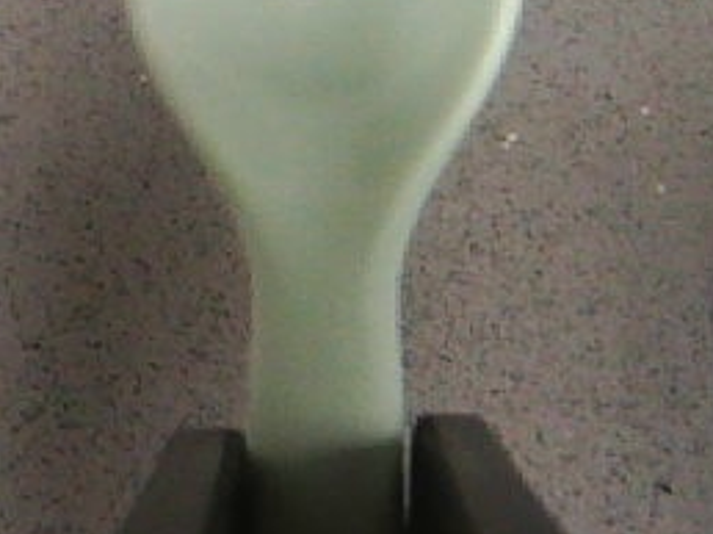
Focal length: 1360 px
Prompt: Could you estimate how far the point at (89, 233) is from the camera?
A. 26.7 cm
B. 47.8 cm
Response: B

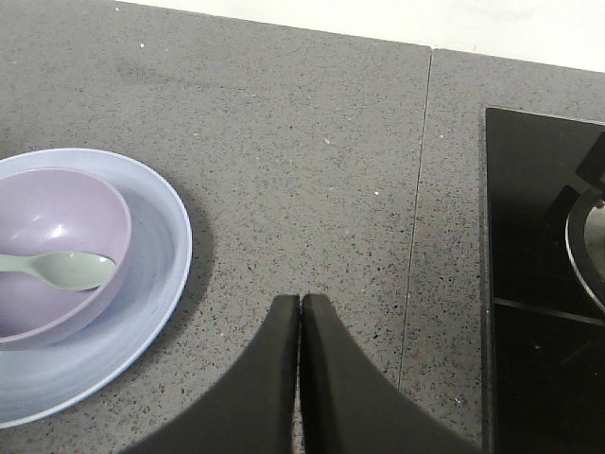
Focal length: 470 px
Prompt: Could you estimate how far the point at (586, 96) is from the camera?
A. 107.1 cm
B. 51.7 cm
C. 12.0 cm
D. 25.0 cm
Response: B

